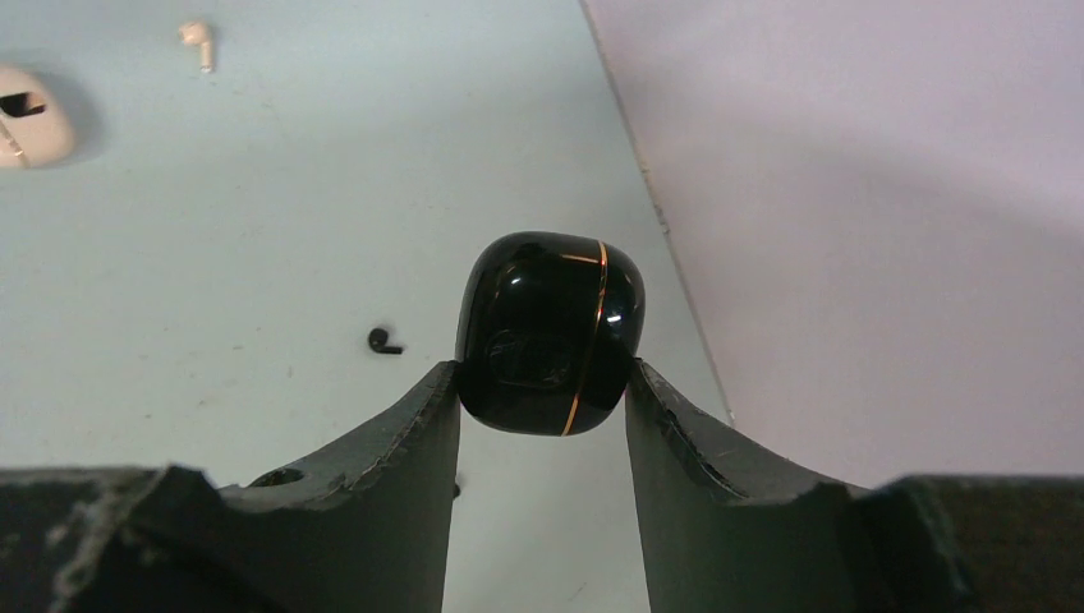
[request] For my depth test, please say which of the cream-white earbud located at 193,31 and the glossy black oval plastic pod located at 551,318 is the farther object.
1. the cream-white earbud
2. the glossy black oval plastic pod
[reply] 1
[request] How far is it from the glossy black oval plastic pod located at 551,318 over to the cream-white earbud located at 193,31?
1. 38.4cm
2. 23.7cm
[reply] 1
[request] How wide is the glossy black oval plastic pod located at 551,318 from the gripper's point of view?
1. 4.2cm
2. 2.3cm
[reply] 1
